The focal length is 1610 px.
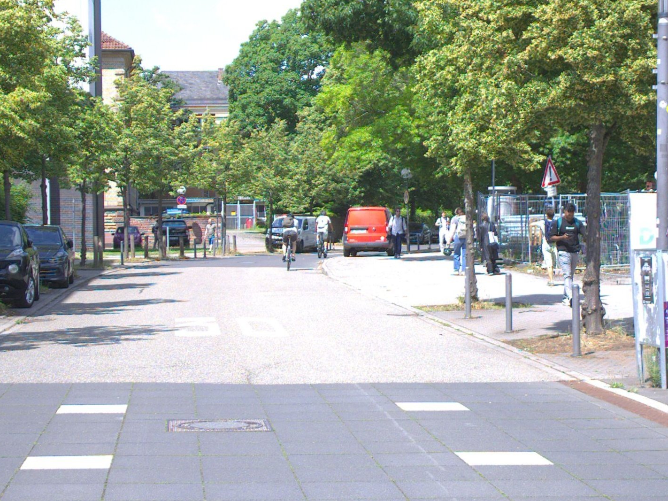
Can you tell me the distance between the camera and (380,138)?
67.8 meters

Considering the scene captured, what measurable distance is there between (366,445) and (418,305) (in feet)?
57.1

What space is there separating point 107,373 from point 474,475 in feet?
22.4

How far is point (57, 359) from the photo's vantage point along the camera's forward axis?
17.7 meters

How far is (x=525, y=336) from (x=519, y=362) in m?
3.44

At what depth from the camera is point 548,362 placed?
58.3 ft

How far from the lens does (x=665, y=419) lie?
12848 mm

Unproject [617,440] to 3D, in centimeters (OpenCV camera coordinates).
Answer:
(206, 137, 1173)

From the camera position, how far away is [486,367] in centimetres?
1721

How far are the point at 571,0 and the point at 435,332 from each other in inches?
236

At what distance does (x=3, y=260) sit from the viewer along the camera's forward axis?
27.2m

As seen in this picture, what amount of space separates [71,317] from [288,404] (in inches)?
514

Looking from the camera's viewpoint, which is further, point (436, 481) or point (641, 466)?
point (641, 466)

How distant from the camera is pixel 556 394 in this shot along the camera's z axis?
48.4 ft

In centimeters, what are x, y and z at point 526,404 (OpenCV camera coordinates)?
(166, 132, 1389)

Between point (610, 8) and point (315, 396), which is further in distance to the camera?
point (610, 8)

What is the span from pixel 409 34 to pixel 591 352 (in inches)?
1239

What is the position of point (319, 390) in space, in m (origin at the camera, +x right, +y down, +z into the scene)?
(-0.13, 1.29, 14.90)

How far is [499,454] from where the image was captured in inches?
433

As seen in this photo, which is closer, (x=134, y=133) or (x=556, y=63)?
(x=556, y=63)

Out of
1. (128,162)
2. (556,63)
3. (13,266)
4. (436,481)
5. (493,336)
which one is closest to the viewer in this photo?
(436,481)

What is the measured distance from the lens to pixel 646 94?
17.7m

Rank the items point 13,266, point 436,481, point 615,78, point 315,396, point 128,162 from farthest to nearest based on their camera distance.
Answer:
point 128,162 > point 13,266 > point 615,78 > point 315,396 > point 436,481
